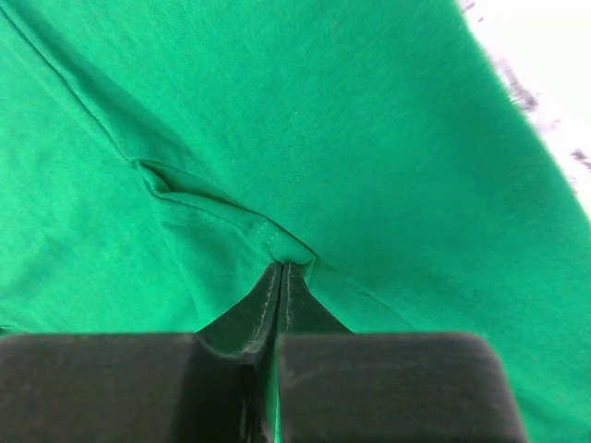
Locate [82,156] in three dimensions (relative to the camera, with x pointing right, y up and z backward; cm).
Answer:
(-9.5, 3.0, -15.9)

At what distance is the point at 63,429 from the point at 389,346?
0.028 meters

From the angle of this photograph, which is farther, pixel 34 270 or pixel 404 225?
pixel 34 270

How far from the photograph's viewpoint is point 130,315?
0.210 metres

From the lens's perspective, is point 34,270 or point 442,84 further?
point 34,270

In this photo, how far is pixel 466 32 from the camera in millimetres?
99

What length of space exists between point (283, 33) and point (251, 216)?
70 millimetres

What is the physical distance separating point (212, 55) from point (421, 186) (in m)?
0.084

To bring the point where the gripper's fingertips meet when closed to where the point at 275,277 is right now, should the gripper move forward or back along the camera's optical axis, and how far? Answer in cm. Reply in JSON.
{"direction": "back", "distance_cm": 2.2}

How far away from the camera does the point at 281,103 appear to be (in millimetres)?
124

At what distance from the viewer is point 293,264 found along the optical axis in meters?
0.152

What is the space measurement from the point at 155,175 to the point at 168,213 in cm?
1.7

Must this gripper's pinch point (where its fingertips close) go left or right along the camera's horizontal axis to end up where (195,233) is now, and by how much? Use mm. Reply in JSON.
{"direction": "left", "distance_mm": 40}

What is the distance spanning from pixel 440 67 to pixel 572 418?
0.163 meters

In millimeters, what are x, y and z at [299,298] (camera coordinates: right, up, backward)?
(0, -21, -104)

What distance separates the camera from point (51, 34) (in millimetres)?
132

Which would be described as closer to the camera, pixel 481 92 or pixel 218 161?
pixel 481 92

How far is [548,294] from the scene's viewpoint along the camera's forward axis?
13.3 cm

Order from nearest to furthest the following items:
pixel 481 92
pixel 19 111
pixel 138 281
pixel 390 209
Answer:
pixel 481 92
pixel 390 209
pixel 19 111
pixel 138 281

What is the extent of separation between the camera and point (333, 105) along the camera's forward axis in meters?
0.120

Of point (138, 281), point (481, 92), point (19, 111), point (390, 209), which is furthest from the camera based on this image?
point (138, 281)

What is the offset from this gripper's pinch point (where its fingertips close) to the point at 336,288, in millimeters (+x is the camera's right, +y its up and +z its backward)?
(23, -9, -10)

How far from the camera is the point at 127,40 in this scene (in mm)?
126

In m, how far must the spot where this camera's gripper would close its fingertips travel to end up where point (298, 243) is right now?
0.013

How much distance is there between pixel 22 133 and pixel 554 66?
0.670 feet

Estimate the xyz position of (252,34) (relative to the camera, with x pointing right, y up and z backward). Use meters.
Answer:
(-0.014, 0.060, -0.114)

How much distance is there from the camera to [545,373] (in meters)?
0.150
